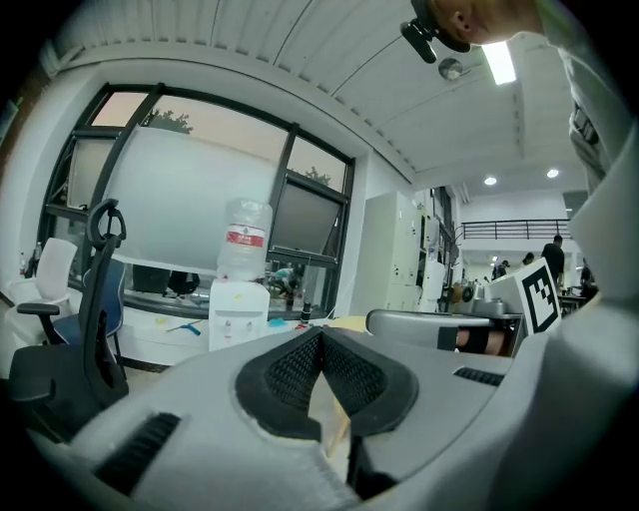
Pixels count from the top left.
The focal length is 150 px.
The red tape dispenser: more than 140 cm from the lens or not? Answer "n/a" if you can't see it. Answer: n/a
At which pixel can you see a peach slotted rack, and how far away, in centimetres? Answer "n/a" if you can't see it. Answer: n/a
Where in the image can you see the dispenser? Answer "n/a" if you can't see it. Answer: column 237, row 315
